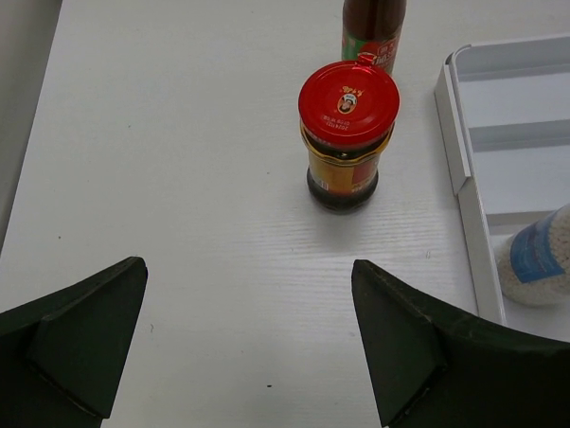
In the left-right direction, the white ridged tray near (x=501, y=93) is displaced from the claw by 10 inches to the right.
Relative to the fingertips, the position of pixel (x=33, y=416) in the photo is lower.
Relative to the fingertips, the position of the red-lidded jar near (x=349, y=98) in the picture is higher.
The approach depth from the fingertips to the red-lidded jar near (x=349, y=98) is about 5 inches.
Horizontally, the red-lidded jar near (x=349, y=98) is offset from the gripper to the right.
